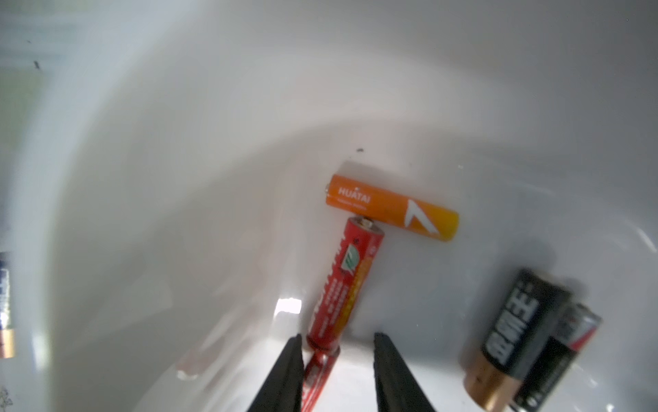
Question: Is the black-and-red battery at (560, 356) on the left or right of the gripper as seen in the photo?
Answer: right

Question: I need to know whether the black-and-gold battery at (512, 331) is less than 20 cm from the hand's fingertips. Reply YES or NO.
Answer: YES

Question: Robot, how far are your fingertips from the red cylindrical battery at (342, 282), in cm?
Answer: 2.9 cm

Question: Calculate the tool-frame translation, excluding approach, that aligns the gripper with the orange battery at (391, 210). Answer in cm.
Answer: 2.1 cm to the right, then 5.2 cm up

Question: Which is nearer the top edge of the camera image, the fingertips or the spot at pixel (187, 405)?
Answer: the fingertips

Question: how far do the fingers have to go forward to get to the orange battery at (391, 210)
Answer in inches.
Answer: 0.4 in

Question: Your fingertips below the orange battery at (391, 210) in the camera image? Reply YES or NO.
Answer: YES

